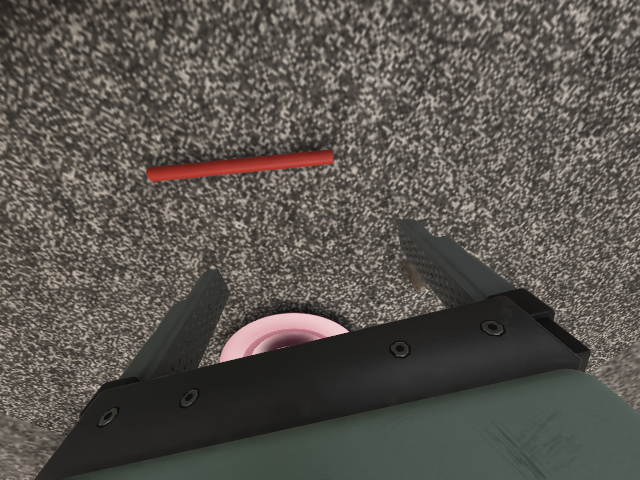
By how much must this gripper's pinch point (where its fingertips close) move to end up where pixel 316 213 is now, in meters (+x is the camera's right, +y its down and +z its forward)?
(0.001, -0.054, 0.245)

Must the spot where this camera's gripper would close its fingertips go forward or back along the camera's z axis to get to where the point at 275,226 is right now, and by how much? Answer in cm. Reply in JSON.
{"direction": "forward", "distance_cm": 25.0}

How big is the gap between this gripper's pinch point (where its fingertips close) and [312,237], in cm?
26.3

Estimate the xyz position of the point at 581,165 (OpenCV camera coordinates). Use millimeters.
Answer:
(415, -118, 391)

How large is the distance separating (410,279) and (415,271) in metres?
0.017

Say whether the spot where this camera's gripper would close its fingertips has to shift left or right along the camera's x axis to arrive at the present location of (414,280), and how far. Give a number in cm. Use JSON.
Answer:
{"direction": "right", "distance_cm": 15.6}

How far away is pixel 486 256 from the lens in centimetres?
45.2

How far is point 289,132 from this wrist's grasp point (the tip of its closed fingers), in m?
0.256

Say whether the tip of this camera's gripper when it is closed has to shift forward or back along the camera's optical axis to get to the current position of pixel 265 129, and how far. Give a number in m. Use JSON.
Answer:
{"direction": "forward", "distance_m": 0.190}

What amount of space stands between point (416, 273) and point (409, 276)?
0.012 metres

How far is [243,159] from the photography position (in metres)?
0.343

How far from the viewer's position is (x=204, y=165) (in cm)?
34.1

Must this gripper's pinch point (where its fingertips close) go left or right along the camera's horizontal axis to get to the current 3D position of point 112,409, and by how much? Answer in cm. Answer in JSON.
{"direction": "left", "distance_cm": 4.5}

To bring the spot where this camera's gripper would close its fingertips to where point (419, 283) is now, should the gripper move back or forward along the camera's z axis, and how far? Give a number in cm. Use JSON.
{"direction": "forward", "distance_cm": 22.9}

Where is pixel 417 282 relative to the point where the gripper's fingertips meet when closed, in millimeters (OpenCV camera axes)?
(158, 54, 231)

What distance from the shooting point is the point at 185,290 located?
0.442 metres

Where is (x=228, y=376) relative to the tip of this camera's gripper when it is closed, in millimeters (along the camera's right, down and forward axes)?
(-16, 22, -91)

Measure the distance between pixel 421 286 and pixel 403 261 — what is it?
7.0cm

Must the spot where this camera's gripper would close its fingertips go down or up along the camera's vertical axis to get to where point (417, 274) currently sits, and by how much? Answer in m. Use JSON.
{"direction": "down", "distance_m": 0.044}

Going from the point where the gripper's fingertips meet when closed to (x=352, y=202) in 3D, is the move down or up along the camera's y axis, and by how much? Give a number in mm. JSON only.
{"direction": "up", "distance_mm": 72}
